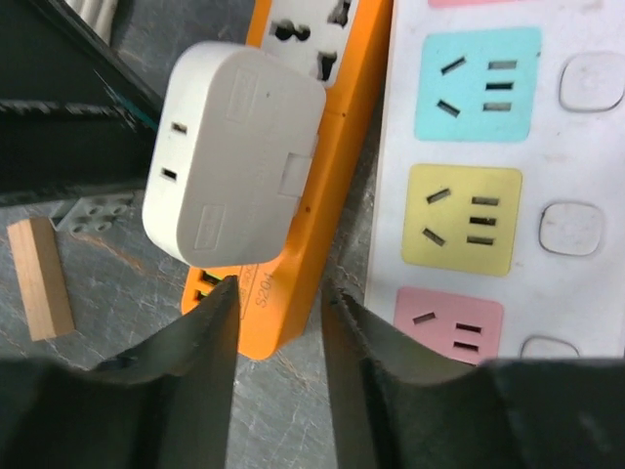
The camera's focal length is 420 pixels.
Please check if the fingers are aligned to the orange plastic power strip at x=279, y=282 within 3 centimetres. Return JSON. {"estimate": true}
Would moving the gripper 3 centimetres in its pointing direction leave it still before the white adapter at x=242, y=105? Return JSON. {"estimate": false}
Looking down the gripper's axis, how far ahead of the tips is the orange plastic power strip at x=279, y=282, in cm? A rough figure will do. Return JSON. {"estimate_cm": 1}
